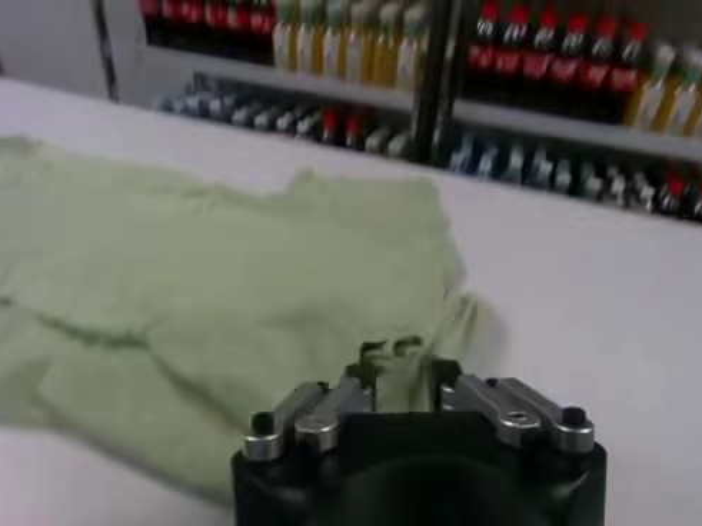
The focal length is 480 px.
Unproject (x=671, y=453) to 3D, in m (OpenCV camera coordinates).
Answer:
(0.199, 0.119, 0.276)

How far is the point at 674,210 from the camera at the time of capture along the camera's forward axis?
3.866 ft

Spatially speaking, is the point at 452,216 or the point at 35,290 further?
the point at 452,216

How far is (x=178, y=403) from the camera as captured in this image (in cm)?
30.2

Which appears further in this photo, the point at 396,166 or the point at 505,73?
the point at 505,73

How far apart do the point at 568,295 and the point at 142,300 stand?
13.91 inches

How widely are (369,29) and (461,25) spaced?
248mm

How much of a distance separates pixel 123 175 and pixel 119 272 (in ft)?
0.59

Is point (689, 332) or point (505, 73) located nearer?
point (689, 332)

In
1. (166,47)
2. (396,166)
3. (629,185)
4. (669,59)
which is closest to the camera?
(396,166)

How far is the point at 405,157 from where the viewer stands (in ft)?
4.55

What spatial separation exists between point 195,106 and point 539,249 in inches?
52.40

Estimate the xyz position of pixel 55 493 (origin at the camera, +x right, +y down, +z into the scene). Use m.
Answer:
(-0.155, 0.121, 0.260)

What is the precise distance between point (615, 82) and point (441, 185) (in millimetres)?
839

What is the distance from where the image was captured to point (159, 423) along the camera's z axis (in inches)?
11.42

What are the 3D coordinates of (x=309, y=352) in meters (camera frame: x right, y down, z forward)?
(-0.028, 0.062, 0.332)

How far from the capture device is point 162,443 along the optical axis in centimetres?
27.9

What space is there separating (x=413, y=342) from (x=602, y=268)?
23.9 centimetres

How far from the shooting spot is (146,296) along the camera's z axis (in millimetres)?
375

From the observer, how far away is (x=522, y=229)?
1.656 feet

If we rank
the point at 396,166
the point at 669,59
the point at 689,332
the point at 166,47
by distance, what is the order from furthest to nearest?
1. the point at 166,47
2. the point at 669,59
3. the point at 396,166
4. the point at 689,332

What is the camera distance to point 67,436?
0.29 meters

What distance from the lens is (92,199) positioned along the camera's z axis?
49.4cm
